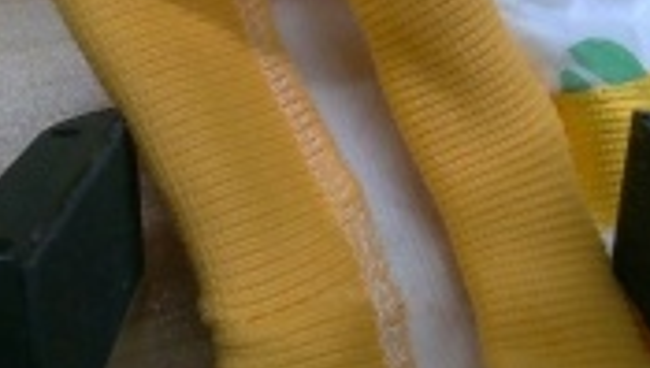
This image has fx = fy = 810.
[request] Locate a yellow ribbed cuff and estimate the distance from the camera (centimetres). Don't guess: give "none" if it isn't shown.
[reply] (336, 135), 9.5 centimeters
[request] does the surface at (547, 336) sit further than 20 centimeters away from the lens
[reply] no
[request] The surface at (484, 336) is less than 14 centimeters from camera, true?
[reply] yes
